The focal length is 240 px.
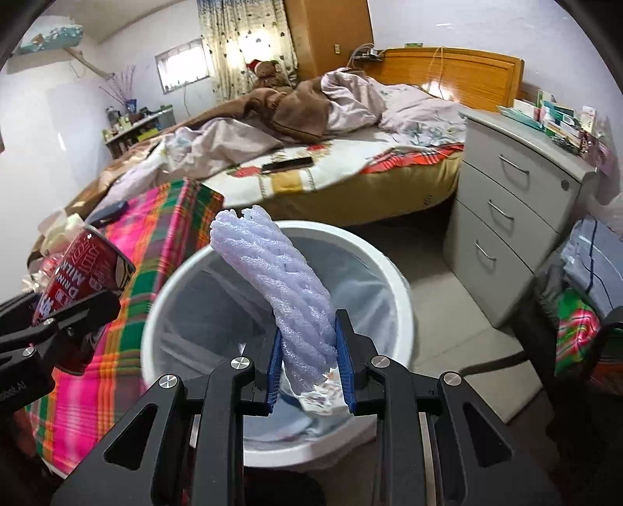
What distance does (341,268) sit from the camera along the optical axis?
0.252m

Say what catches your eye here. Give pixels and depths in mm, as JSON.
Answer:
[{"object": "white bin", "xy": [393, 272], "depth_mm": 195}]

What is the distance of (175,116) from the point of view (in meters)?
2.040

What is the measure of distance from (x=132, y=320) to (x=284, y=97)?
920 mm

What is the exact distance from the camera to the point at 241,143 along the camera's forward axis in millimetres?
752

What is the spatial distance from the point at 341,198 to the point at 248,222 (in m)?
0.533

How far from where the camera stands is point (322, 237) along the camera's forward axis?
0.254 metres

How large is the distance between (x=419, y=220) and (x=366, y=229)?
0.241 meters

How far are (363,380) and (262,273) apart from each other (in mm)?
65

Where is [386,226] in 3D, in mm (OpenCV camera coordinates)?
(363, -144, 1026)

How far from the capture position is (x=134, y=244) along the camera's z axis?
0.313 metres

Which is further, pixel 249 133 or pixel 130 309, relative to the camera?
pixel 249 133

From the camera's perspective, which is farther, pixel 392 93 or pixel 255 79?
pixel 255 79

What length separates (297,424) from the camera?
0.233 m

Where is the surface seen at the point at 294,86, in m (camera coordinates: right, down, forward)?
(-0.110, -1.821, 2.066)

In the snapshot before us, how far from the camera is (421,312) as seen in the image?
708 mm

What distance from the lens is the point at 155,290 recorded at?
0.241m

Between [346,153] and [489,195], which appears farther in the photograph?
[346,153]
